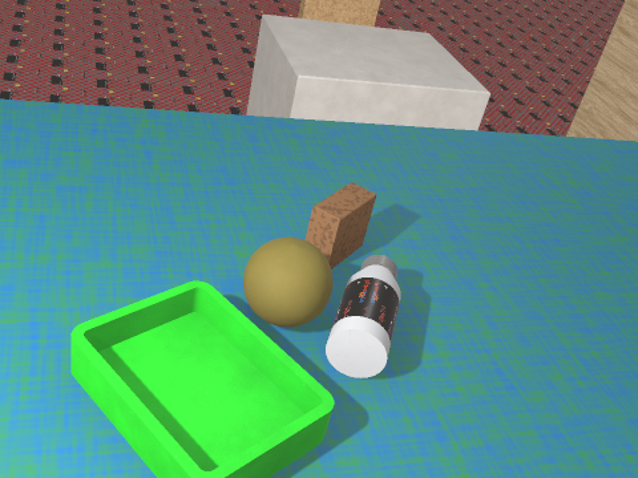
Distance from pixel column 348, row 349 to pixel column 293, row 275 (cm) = 6
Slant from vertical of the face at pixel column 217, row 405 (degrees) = 90
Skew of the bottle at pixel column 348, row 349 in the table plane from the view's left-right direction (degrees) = 77
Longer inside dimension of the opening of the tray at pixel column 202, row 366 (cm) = 13
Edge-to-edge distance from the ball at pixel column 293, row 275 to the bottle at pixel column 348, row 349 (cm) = 1
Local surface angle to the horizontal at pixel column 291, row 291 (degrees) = 63
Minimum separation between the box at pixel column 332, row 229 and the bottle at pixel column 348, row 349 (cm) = 3
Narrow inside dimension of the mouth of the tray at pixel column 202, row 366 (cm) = 9
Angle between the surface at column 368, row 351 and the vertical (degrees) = 0
